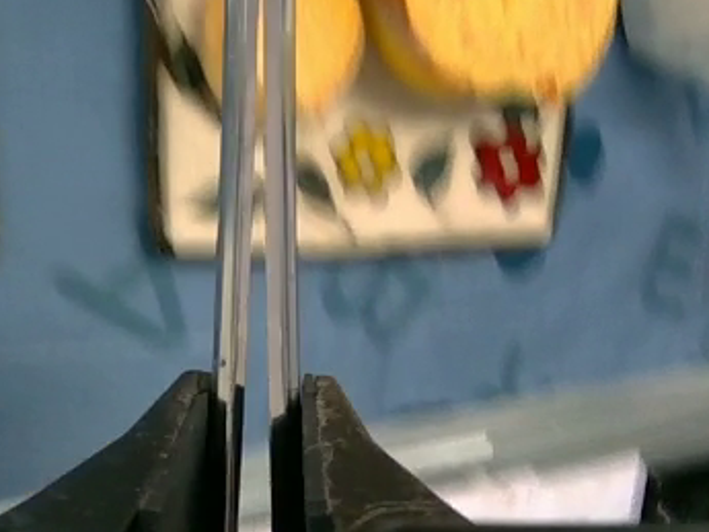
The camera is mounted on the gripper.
Is the spot at (625, 21) farther from the camera than the spot at (56, 173), or is it the other way around?
Answer: the spot at (625, 21)
Is the spot at (459, 469) farther from the camera than the spot at (409, 477), or is it the other way around?
Answer: the spot at (459, 469)
Is the spot at (461, 128) farther from the camera than the spot at (642, 278), or is it the other way around?
Answer: the spot at (642, 278)
Is the separation between the spot at (648, 31) and the camera under 6.8 inches? Yes or no?
Answer: no
Measure the spot at (648, 31) to the spot at (459, 469), straight line.
Answer: 9.7 inches
